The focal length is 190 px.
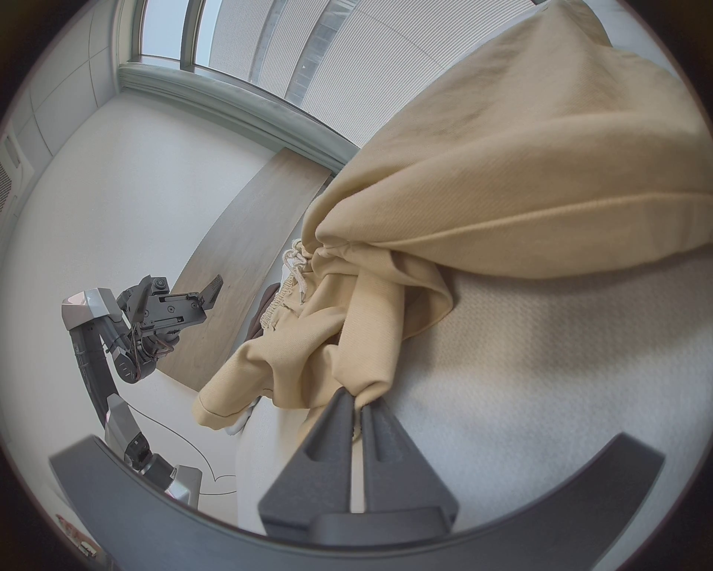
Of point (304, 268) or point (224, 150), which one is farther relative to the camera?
point (224, 150)

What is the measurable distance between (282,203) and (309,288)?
3.152 feet

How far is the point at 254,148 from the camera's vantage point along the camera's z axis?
1.081 metres

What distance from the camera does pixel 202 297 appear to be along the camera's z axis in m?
0.245

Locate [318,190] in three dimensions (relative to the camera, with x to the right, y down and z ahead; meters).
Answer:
(-0.238, -0.607, 1.137)

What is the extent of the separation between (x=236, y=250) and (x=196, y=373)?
2.035 ft

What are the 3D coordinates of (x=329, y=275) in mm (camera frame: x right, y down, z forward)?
(-21, -8, 155)

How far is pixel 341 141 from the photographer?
3.299 ft

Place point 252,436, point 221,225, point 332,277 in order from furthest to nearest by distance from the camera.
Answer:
point 221,225 → point 252,436 → point 332,277

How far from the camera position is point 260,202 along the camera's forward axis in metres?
0.968

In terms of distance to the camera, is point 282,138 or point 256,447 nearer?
point 256,447

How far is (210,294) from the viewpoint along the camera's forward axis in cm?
24.3

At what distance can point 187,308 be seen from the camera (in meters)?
0.229

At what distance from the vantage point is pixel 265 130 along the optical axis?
963 mm

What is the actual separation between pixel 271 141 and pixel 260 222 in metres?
0.654

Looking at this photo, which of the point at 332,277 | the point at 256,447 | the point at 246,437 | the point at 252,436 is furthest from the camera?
the point at 246,437

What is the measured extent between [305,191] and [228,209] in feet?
1.520

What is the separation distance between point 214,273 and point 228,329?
0.902 ft

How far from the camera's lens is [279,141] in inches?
41.08

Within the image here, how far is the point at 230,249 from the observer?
2.806ft

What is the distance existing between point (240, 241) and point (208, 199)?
1.236ft

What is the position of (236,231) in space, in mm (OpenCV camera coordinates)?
(-624, -282, 884)

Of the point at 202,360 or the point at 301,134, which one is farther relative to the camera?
the point at 301,134
